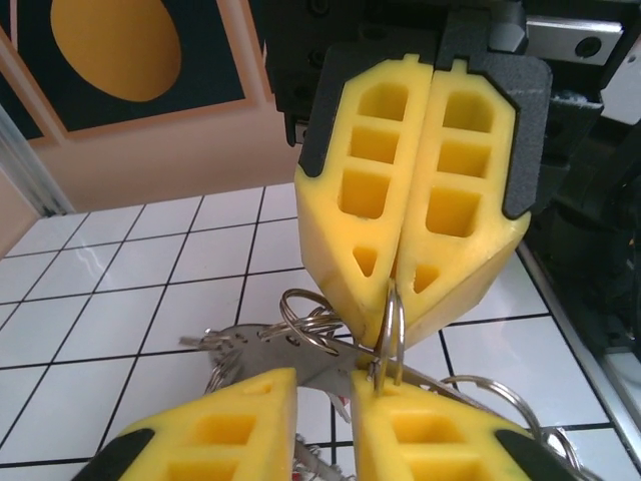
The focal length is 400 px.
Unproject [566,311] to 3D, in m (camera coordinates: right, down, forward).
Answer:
(0.222, 0.061, 0.352)

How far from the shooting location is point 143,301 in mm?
463

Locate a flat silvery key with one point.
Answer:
(301, 362)

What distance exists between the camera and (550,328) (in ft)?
1.122

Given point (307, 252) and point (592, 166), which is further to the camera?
point (592, 166)

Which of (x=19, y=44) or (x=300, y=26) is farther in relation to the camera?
(x=19, y=44)

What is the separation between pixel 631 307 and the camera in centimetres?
33.0

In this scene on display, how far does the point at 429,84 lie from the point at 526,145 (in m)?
0.025

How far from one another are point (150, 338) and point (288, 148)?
37.6 centimetres

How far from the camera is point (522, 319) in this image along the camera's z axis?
354mm

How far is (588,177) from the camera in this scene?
29.6cm

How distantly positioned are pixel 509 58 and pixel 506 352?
0.301 meters

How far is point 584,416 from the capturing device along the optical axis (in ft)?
0.930

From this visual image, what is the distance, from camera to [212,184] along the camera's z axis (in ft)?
2.302

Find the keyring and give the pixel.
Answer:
(391, 325)

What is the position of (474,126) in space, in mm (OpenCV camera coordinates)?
(37, -27, 93)

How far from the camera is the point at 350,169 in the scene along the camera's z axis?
0.086 metres

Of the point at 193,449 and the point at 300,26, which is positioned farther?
the point at 300,26

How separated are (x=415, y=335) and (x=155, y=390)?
35.1 centimetres
